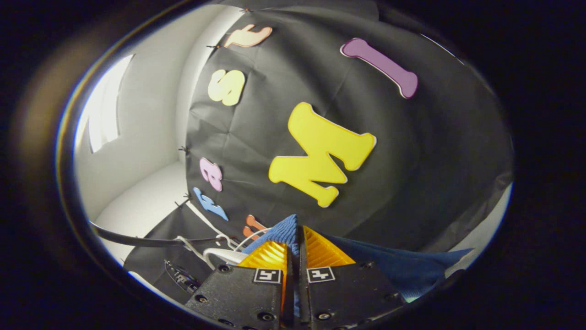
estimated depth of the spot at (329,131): 44 centimetres
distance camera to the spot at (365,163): 43 centimetres
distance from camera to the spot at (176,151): 164 centimetres
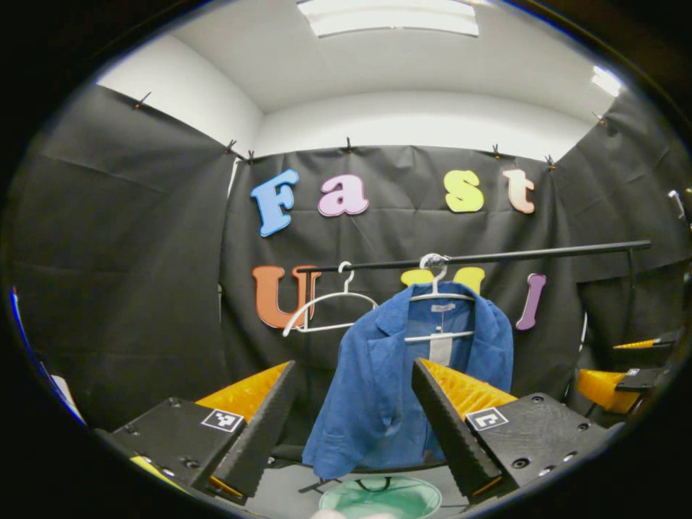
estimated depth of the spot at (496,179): 83 centimetres
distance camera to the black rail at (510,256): 31 centimetres
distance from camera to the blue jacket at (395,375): 34 centimetres
